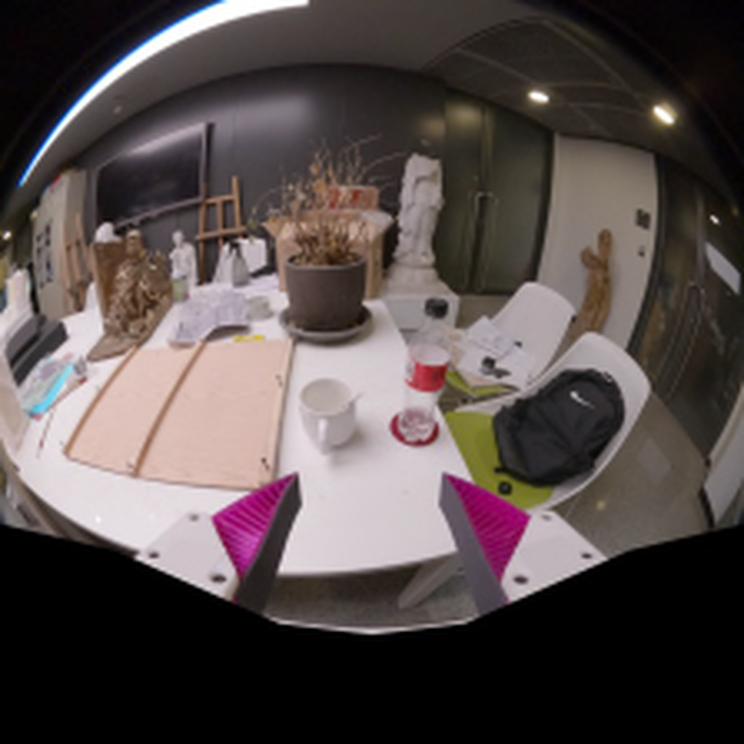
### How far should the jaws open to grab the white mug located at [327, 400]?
around 7.5cm

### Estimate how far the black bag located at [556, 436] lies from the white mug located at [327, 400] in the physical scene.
around 67.5cm

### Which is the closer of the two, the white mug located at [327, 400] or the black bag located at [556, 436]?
the white mug

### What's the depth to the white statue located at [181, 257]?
around 200.2cm

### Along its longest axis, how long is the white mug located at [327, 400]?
around 11.8cm

